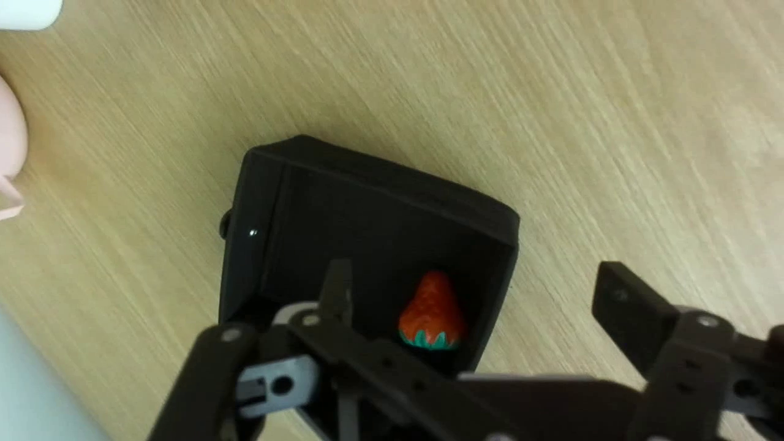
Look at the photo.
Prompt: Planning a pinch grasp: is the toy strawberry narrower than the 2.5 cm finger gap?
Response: nope

